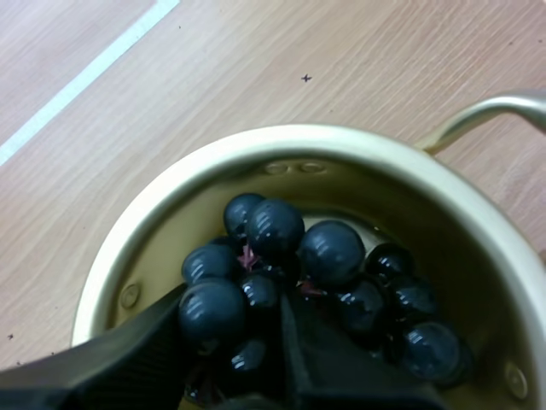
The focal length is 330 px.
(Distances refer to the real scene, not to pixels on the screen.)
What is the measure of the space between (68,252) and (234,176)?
0.486 feet

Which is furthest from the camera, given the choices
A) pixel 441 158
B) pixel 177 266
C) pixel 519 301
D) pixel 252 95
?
pixel 252 95

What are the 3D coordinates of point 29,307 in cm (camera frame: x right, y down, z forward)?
(-15.6, 6.3, 20.8)

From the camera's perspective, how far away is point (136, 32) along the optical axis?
0.718ft

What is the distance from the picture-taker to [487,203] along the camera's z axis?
9.9 cm

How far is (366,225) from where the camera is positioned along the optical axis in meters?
0.168

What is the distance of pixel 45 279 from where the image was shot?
208mm

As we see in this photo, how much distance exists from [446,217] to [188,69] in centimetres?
17.5

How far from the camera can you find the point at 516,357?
100mm

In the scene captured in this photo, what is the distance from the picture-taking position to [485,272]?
0.105 meters

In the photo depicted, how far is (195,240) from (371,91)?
126 mm

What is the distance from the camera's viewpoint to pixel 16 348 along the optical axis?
206mm

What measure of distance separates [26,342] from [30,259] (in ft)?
0.168

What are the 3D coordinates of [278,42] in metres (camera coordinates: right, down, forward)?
(0.002, -0.101, 0.200)

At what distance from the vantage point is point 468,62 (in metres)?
0.177

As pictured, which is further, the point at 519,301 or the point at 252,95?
the point at 252,95

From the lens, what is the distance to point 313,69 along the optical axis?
194 mm

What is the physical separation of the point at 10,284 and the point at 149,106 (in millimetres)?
147

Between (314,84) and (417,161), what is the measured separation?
0.351ft

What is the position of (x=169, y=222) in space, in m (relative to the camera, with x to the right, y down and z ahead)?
(-0.041, 0.005, 0.128)

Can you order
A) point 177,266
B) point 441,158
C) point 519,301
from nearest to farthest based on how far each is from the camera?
point 519,301 → point 177,266 → point 441,158

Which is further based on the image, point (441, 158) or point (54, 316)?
point (54, 316)
